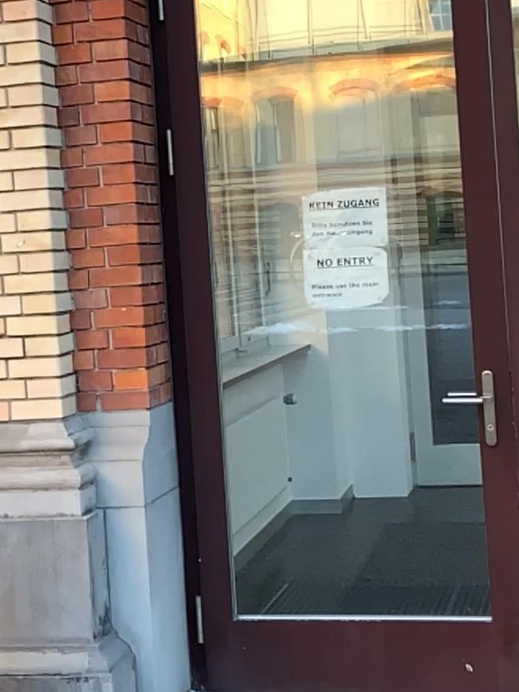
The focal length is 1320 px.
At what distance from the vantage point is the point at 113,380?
4473mm

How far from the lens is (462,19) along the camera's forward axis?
14.3ft

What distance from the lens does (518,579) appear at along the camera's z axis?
4.46 metres

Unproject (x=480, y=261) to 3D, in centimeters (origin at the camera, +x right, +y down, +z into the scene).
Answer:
(74, -28, 438)

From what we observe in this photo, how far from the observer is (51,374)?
174 inches

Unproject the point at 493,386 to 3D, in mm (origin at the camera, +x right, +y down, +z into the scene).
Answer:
(775, 133, 4383)

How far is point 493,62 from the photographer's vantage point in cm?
433

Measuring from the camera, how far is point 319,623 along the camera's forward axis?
4.66 meters

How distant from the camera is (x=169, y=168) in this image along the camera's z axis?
455cm

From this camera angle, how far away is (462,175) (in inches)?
173

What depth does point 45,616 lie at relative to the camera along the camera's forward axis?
4.38 m

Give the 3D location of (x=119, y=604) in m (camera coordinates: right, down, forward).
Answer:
(-0.46, 0.84, 4.41)

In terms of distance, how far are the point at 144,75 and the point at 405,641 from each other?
2138mm
